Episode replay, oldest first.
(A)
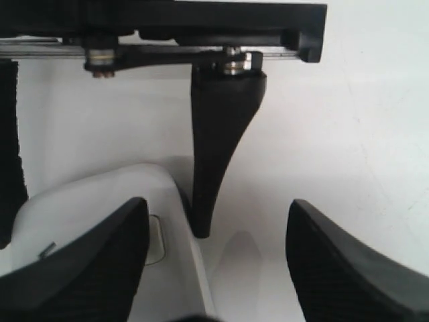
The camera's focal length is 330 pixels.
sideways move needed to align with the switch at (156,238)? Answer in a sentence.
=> Relative to the jaws, the side-to-side position of the switch at (156,238) is 0.9 inches to the left.
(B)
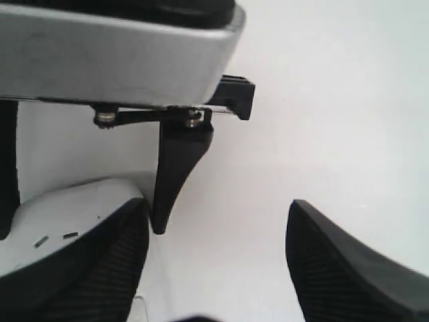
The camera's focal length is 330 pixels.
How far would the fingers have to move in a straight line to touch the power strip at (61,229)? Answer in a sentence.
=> The separation between the fingertips and the power strip at (61,229) measures 3.8 inches.
